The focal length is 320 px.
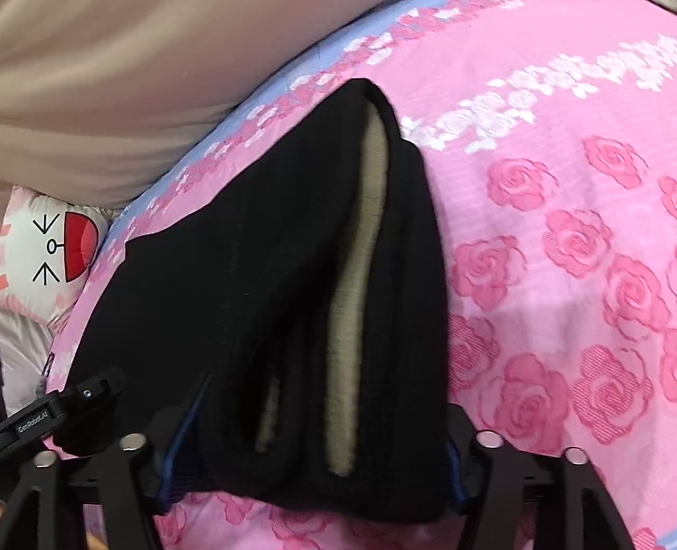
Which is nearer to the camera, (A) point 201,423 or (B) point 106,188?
(A) point 201,423

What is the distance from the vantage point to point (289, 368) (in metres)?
0.096

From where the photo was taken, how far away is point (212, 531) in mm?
114

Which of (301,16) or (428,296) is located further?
(301,16)

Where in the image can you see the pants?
(256, 267)

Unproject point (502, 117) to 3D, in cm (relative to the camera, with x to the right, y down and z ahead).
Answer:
(10.1, -9.6, 16.2)

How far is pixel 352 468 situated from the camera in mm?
78

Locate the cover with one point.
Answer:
[598, 282]

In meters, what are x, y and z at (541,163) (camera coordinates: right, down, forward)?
(0.102, -0.056, 0.132)

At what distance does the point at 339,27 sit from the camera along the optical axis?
1.376 feet

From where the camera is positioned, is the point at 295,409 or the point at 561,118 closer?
the point at 295,409

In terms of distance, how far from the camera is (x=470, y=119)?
176mm

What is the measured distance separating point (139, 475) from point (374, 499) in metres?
0.062

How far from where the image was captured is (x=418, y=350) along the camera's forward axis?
0.096 meters

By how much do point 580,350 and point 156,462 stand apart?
0.132 metres

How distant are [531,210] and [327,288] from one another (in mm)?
97

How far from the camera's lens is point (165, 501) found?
0.054 metres

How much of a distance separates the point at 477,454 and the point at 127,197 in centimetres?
86.4

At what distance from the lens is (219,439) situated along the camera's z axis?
0.254ft
